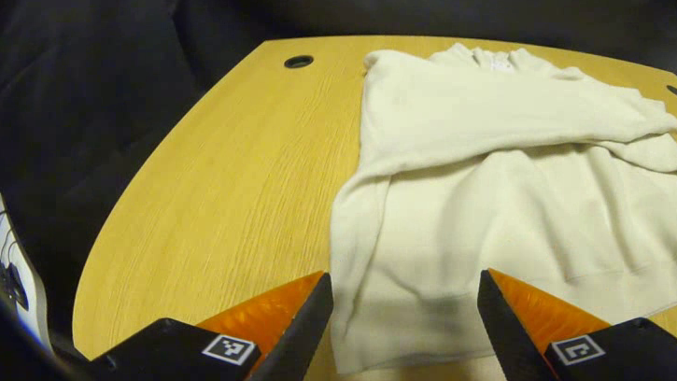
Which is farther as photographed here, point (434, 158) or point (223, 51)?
point (223, 51)

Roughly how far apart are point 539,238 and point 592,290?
0.060 metres

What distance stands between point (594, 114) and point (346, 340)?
1.187ft

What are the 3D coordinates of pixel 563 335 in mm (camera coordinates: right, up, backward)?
(69, -60, -68)

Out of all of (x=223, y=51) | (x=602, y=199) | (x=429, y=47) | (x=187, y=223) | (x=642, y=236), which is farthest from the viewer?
(x=223, y=51)

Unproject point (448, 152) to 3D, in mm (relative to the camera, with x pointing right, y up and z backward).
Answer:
(91, 35, -233)

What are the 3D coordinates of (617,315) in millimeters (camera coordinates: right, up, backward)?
(169, -105, -114)

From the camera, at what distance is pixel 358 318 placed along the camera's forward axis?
0.548 ft

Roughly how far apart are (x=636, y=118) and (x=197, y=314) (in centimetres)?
52.0

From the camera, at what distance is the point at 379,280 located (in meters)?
0.180

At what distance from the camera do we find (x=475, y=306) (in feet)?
0.508

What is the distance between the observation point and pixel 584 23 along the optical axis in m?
0.394

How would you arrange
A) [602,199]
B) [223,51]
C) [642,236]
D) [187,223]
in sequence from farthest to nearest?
[223,51]
[187,223]
[602,199]
[642,236]

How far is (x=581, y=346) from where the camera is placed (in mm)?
53

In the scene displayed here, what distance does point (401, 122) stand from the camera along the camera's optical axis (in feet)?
0.920

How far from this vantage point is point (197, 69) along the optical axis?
64.3cm

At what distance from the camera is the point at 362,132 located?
0.921 ft

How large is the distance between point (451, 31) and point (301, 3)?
0.326m

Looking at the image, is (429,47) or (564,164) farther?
(429,47)

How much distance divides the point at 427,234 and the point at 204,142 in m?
0.275

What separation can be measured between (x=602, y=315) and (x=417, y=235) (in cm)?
14.7

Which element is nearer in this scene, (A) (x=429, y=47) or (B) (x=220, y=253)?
(B) (x=220, y=253)

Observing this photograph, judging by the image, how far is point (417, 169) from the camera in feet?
0.787
